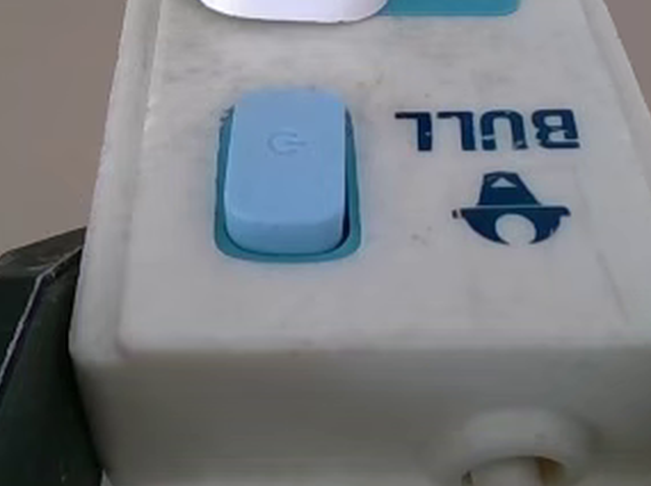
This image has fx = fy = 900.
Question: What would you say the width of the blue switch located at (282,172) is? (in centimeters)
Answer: 1.2

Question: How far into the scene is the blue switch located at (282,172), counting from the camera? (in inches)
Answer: 3.2

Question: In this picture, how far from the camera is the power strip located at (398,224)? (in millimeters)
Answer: 81

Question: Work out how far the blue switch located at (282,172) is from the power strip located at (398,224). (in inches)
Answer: 0.5

